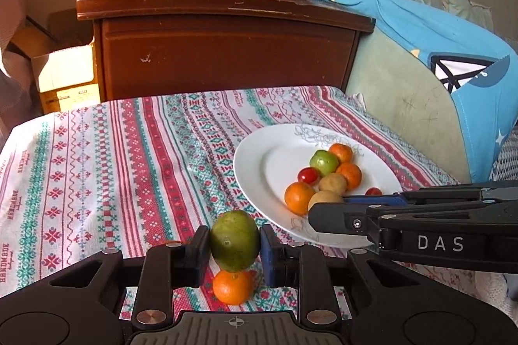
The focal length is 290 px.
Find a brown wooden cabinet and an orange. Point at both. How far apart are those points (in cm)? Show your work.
Brown wooden cabinet: at (225, 53), depth ≈ 42.6 cm
Orange: at (234, 287), depth ≈ 19.2 cm
Gap in the image plane ≈ 25.6 cm
Depth gap = 42.6 - 19.2 = 23.4 cm
Distance = √(gap in the image plane² + depth gap²) = √(25.6² + 23.4²) = 34.7 cm
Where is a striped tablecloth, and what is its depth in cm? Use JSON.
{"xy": [112, 174], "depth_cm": 29.7}
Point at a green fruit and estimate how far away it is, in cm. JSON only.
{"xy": [235, 240], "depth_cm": 13.5}
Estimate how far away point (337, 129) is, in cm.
43.6
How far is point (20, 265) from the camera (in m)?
0.187
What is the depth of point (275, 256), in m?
0.103
